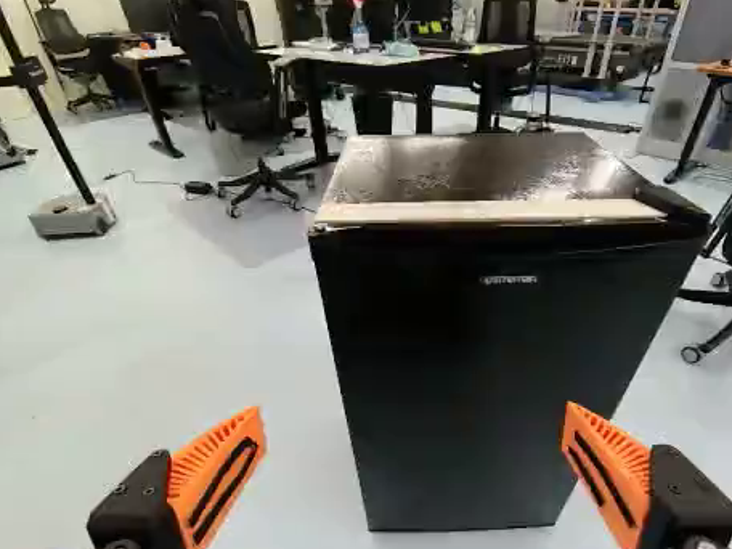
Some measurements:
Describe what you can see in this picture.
A small black fridge stands on a pale floor between two orange gripper fingers, with desks and black office chairs in the background.
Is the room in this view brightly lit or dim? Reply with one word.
Bright
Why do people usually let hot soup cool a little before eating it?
To avoid burning their mouth
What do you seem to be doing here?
You seem to be approaching a closed mini fridge with your gripper open, perhaps to open it.
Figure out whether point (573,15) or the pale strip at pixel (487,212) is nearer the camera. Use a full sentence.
Comparing how far the pale strip at pixel (487,212) and point (573,15) are from the camera, the nearer is the pale strip at pixel (487,212).
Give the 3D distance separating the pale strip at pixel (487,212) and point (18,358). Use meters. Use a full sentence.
The real-world distance between the pale strip at pixel (487,212) and point (18,358) is approximately 1.93 meters.
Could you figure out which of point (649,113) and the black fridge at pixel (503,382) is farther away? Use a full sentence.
Of point (649,113) and the black fridge at pixel (503,382), the more remote from the camera is point (649,113).
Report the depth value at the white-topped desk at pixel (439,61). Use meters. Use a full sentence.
From where the picture was taken, the white-topped desk at pixel (439,61) is about 1.93 meters away.
